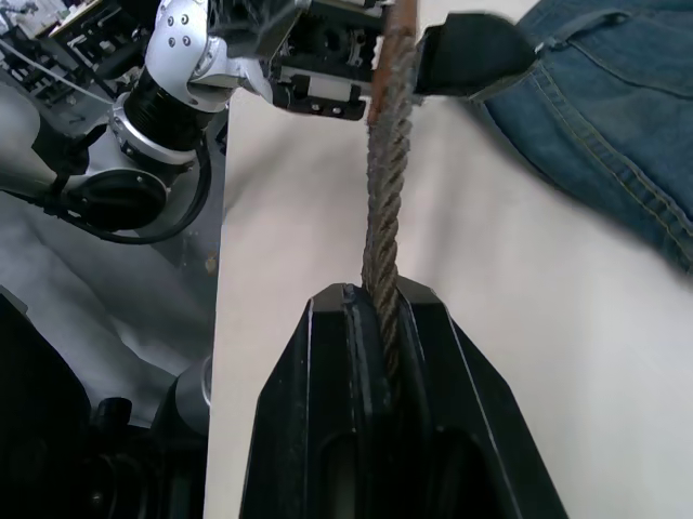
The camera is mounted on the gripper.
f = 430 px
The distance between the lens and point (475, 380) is 6cm.
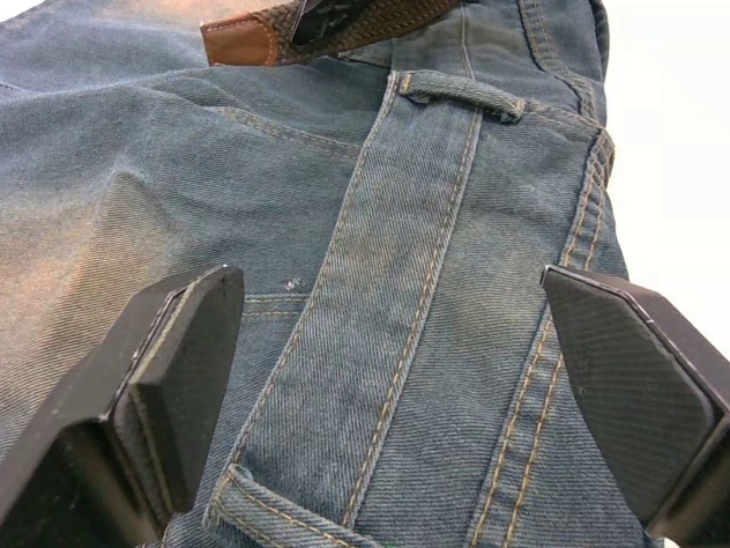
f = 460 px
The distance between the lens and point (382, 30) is 23cm.
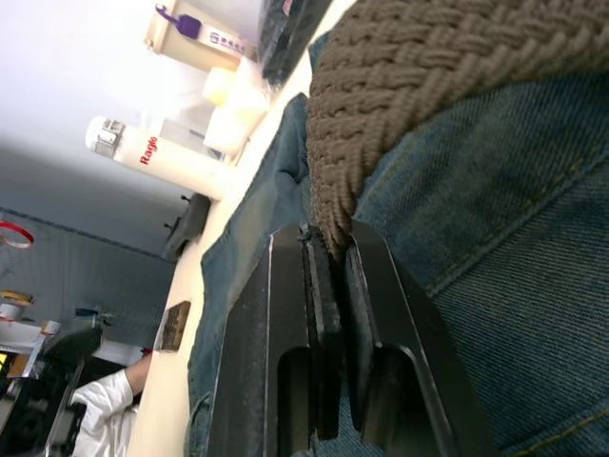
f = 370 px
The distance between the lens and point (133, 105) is 76cm.
